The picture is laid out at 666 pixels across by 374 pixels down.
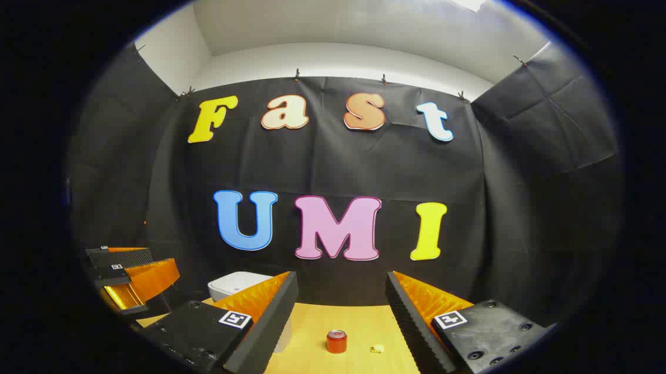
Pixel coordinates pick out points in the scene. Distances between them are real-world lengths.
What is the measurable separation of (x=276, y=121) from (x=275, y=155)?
20.2 centimetres

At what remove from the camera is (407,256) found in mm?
718

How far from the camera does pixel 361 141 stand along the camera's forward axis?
78.5 centimetres

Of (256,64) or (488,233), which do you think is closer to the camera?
(488,233)

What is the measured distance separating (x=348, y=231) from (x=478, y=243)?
691 millimetres

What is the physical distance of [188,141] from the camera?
72.0 cm

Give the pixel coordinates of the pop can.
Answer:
(337, 341)

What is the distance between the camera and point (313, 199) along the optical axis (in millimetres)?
735

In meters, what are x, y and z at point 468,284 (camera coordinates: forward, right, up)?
(0.679, 0.726, -0.588)

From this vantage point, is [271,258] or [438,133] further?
[438,133]

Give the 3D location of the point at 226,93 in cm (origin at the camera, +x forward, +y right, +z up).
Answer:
(81.1, -60.0, 60.2)

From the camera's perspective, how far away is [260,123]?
2.637ft

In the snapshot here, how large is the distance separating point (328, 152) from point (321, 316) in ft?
2.65

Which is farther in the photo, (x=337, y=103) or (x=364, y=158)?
(x=337, y=103)

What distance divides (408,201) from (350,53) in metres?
1.21

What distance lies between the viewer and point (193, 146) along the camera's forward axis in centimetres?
73.0

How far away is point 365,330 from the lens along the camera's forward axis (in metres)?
0.50

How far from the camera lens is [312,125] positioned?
2.639 ft
